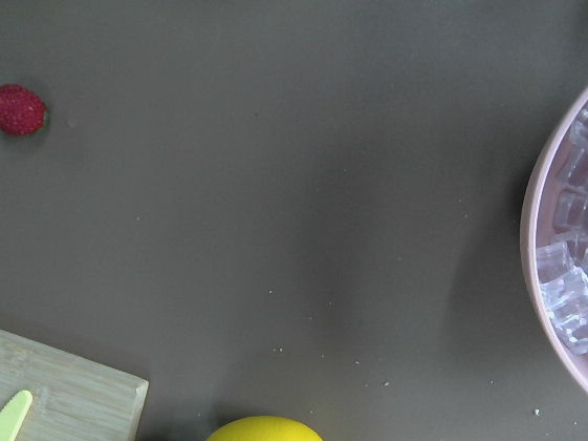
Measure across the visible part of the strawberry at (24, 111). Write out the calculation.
True size ≈ 3.1 cm
Edge pixels: (24, 86), (24, 135)
Size in the image = 135 − 86 = 49 px
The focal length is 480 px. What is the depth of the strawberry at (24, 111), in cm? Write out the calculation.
Distance = focal length × true size ÷ size in the image = 480 × 3.1 ÷ 49 = 30.4 cm
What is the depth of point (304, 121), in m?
0.31
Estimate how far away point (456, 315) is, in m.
0.32
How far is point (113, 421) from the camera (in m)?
0.33
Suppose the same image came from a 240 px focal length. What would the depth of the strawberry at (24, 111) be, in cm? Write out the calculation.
Distance = focal length × true size ÷ size in the image = 240 × 3.1 ÷ 49 = 15.2 cm
